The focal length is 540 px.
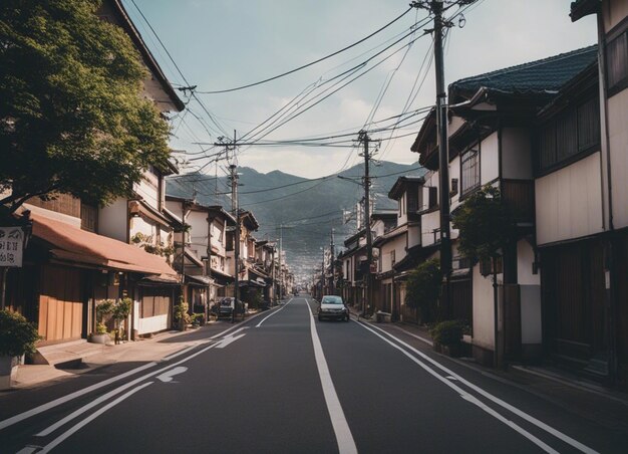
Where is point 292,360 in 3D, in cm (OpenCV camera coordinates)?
(-63, 388, 1577)

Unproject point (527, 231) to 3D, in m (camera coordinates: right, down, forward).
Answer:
(6.12, 0.13, 15.51)

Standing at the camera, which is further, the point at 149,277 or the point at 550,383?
the point at 149,277

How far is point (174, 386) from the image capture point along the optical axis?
11.1 m

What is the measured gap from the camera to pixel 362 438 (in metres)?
6.92

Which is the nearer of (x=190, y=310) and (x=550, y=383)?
(x=550, y=383)

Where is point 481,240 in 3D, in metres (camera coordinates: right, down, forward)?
(4.60, 0.37, 14.89)

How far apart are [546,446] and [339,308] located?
108 ft

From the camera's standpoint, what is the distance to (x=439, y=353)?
18.4 m

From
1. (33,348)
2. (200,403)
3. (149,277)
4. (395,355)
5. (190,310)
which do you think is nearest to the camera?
(200,403)

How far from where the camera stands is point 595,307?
12500 millimetres

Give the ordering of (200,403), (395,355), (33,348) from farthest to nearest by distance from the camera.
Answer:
(395,355)
(33,348)
(200,403)

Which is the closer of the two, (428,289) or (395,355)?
(395,355)

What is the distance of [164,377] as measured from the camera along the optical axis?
12531 millimetres

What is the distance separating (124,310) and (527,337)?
14.4 metres

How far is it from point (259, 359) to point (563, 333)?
8.45 m

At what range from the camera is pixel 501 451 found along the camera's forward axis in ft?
21.0

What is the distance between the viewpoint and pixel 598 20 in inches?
468

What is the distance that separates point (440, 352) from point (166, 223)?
55.2ft

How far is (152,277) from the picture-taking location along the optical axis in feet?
86.7

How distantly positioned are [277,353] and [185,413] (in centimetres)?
942

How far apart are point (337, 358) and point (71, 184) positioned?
9217 millimetres

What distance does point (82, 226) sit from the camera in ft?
66.5
